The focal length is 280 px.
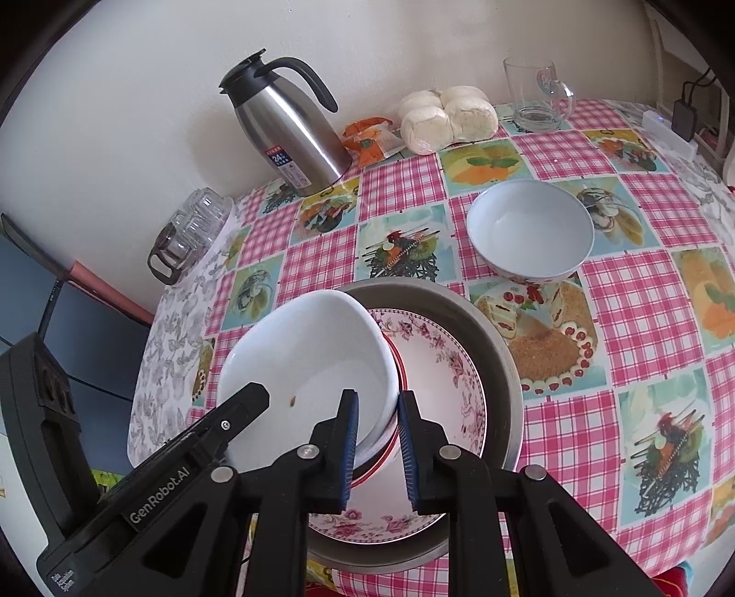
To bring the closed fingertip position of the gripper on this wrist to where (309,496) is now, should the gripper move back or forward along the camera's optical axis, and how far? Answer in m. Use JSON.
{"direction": "back", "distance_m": 0.066}

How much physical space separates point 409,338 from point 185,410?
0.398 metres

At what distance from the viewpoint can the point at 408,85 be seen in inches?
15.35

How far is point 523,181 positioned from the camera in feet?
0.710

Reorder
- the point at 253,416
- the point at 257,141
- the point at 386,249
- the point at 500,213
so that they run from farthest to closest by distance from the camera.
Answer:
the point at 257,141, the point at 386,249, the point at 500,213, the point at 253,416

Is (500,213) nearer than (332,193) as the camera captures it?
Yes

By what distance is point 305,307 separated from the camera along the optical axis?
0.537 feet

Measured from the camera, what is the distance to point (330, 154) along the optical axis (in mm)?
411

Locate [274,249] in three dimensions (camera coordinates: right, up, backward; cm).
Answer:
(-16.0, 12.1, -42.9)

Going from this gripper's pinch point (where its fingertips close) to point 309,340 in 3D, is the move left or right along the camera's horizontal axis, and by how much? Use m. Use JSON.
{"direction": "left", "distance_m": 0.040}

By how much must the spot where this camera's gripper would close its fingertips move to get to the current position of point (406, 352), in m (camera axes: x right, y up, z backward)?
(0.026, 0.014, -0.095)

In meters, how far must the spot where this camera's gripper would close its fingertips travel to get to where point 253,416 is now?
0.074

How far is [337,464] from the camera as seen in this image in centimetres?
7.5

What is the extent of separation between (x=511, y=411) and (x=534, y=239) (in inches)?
6.27

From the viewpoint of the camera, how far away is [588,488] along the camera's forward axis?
0.142 m

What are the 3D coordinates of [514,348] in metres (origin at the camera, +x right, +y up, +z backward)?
(0.120, -0.021, -0.219)

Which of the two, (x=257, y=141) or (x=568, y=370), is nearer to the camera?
(x=568, y=370)

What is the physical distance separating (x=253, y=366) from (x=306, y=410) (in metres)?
0.044

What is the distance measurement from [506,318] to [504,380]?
91 millimetres

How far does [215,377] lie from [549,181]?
20.83 inches

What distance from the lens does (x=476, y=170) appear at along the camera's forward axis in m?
0.314

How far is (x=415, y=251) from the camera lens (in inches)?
12.05

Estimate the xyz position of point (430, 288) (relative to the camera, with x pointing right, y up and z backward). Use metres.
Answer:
(0.045, 0.027, -0.214)

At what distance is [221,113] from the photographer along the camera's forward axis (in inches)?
16.55

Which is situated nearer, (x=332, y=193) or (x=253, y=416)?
(x=253, y=416)

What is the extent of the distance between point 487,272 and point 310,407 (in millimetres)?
203

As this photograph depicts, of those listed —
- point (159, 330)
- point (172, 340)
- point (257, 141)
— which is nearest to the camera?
point (257, 141)
